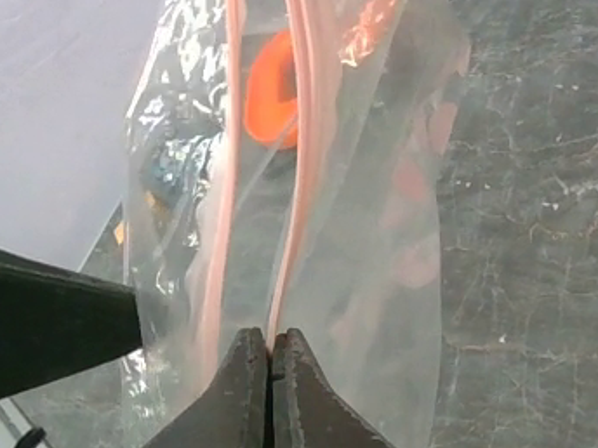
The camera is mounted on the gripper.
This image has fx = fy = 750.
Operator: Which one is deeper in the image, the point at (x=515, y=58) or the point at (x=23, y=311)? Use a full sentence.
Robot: When the point at (x=23, y=311) and the point at (x=515, y=58) are compared by camera distance, the farther is the point at (x=515, y=58).
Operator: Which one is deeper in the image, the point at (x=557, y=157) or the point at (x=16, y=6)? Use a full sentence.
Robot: When the point at (x=16, y=6) and the point at (x=557, y=157) are compared by camera distance, the farther is the point at (x=16, y=6).
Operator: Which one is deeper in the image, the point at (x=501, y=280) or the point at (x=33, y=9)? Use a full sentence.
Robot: When the point at (x=33, y=9) and the point at (x=501, y=280) are compared by camera distance, the farther is the point at (x=33, y=9).
